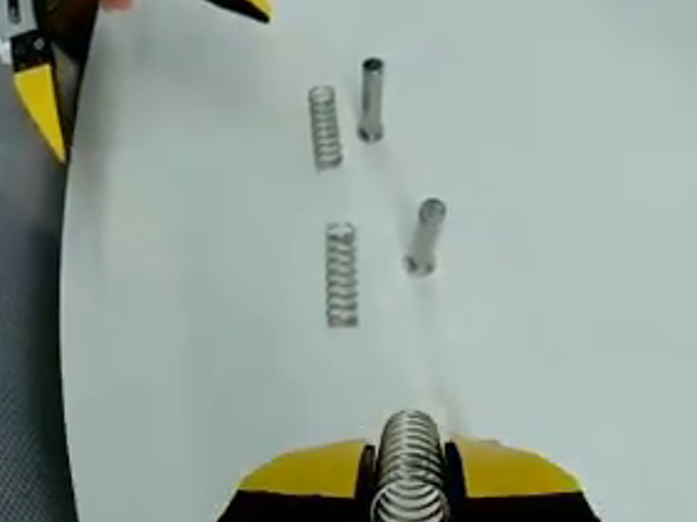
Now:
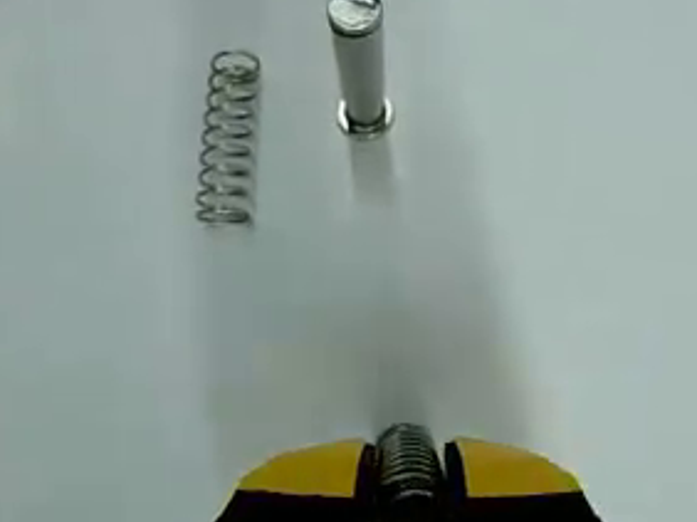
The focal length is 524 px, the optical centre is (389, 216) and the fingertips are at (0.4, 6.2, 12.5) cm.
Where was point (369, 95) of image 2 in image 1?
[427, 249]
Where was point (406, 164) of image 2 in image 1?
[446, 290]
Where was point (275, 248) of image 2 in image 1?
[368, 353]
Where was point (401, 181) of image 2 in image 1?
[448, 307]
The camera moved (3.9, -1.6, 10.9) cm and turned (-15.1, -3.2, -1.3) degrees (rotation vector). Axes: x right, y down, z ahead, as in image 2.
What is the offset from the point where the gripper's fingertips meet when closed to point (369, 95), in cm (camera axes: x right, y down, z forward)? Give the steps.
In image 1: (427, 249)
Lens distortion: small
With the camera's turn undone = (427, 249) rotated by (15.1, 3.2, 1.3) degrees = (459, 110)
Shift in x = 459 - 369 = 90 px
Pixels from centre = 459 - 389 = 70 px
Depth = (focal length · move right - pixels from centre · move ahead) / shift = (524 · 3.9 - 70 · 10.9) / 90 = (2043.6 - 763) / 90 = 1280.6 / 90 = 14.2 cm
Right of the camera = (x - centre x) · depth / focal length = (369 - 389) · 14.2 / 524 = -0.5 cm
Down from the camera = (y - centre y) · depth / focal length = (95 - 216) · 14.2 / 524 = -3.3 cm
From the fingertips = (right, down, depth) - fingertips = (-0.5, -3.3, 14.2) - (0.4, 6.2, 12.5) = (-0.9, -9.5, 1.7) cm
Between the fingers? no
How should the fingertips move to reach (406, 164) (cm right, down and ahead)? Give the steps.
In image 1: (446, 290)
Lens distortion: small
With the camera's turn undone = (446, 290) rotated by (15.1, 3.2, 1.3) degrees = (476, 153)
Shift in x = 476 - 406 = 70 px
Pixels from centre = 476 - 389 = 87 px
Depth = (focal length · move right - pixels from centre · move ahead) / shift = (524 · 3.9 - 87 · 10.9) / 70 = (2043.6 - 948.3) / 70 = 1095.3 / 70 = 15.6 cm
Right of the camera = (x - centre x) · depth / focal length = (406 - 389) · 15.6 / 524 = 0.5 cm
Down from the camera = (y - centre y) · depth / focal length = (164 - 216) · 15.6 / 524 = -1.5 cm
From the fingertips = (right, down, depth) - fingertips = (0.5, -1.5, 15.6) - (0.4, 6.2, 12.5) = (0.1, -7.7, 3.1) cm
Between the fingers? no
